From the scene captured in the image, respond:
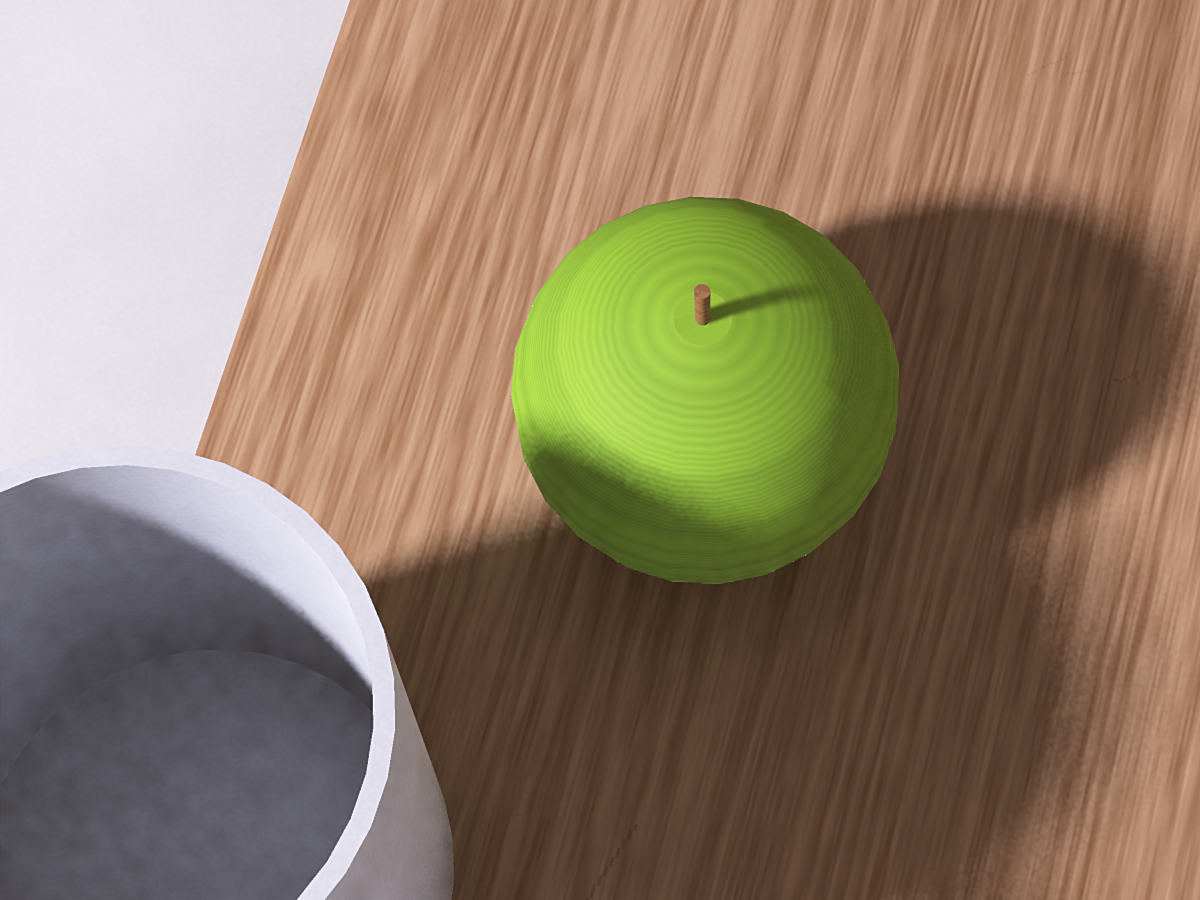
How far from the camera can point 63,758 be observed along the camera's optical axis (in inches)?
19.90

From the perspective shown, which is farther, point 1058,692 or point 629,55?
point 629,55

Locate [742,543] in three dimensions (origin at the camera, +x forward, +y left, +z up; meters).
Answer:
(0.478, -0.023, -0.015)

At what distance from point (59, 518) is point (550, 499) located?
0.09 meters

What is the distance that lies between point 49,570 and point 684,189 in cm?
14.5

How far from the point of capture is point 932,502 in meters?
0.52

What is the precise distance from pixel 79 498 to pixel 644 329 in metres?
0.09

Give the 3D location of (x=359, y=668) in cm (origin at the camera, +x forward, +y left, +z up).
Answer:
(47.8, 3.8, -3.5)

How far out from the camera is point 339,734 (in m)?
0.51

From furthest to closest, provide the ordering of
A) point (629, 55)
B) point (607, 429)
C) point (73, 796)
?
1. point (629, 55)
2. point (73, 796)
3. point (607, 429)

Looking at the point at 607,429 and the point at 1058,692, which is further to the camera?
the point at 1058,692

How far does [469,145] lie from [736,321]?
98mm

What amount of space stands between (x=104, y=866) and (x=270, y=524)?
0.305ft

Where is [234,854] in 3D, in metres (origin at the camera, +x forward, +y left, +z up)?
(0.498, 0.060, -0.067)

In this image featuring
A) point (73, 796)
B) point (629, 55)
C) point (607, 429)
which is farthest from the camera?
point (629, 55)

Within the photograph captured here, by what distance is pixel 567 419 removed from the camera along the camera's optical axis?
47.6 cm

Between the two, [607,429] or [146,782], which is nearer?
[607,429]

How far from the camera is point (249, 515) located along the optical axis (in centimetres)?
43.7

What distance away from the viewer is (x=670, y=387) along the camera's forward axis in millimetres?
468

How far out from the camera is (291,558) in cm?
44.5

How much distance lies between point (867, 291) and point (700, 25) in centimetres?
8.9

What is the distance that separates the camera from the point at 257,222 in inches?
21.49

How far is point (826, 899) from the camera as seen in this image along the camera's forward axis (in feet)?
1.62
